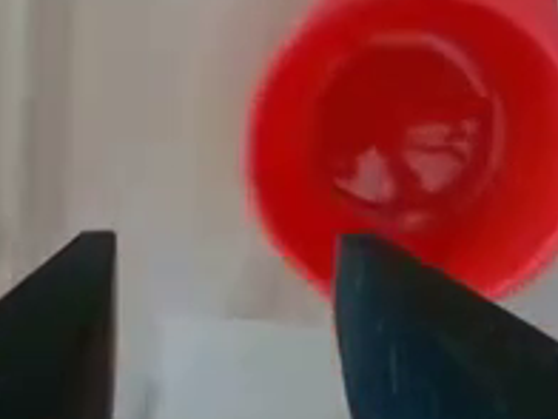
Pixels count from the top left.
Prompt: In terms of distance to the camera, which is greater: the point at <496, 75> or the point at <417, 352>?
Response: the point at <496, 75>

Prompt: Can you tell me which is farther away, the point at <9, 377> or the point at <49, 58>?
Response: the point at <49, 58>

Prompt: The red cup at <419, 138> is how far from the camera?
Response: ~24.7 cm

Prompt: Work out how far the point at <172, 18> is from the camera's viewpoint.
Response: ~25.1 cm

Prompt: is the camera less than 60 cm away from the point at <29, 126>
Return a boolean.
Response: true

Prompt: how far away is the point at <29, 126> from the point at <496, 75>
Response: ~12.7 cm

